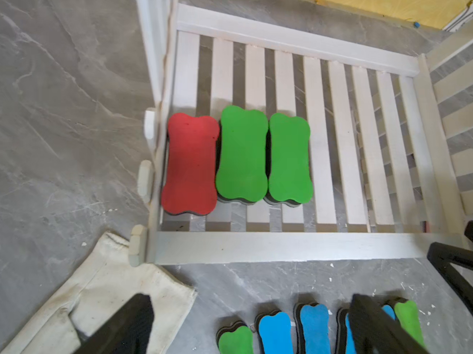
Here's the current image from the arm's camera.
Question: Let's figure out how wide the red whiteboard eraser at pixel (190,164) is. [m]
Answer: 0.033 metres.

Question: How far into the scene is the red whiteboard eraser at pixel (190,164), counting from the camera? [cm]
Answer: 16.9 centimetres.

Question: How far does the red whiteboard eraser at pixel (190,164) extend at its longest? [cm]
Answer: 6.6 centimetres.

